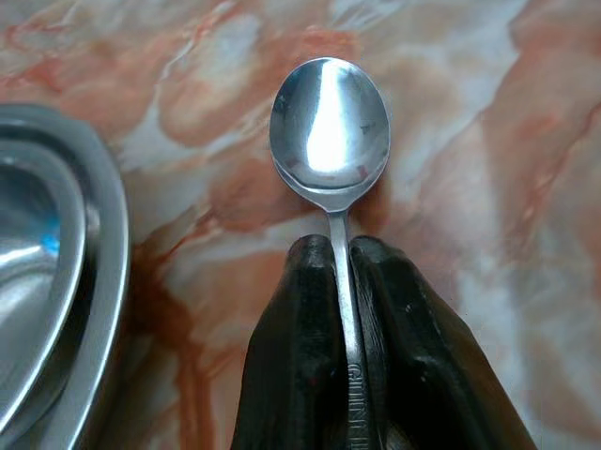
Prompt: Which object lies further away from the lens, the spoon located at column 331, row 130 or pixel column 411, row 33?
Response: pixel column 411, row 33

Prompt: Which object lies further away from the lens, pixel column 571, row 114 or pixel column 569, row 363?
Response: pixel column 571, row 114

Prompt: Which object lies further away from the lens, pixel column 543, row 127 or pixel column 38, row 393?
Response: pixel column 543, row 127

Prompt: So how far away from us is pixel column 178, row 435 in this picture (mm)? A rough figure will do.
Response: 110

Prompt: How far from the camera would you say pixel column 70, row 124 is (mm)? A rough figure will do.
Response: 125

Prompt: How distant is the spoon located at column 331, row 130 from pixel column 543, row 127 (mm)? A rough figure will do.
Response: 78

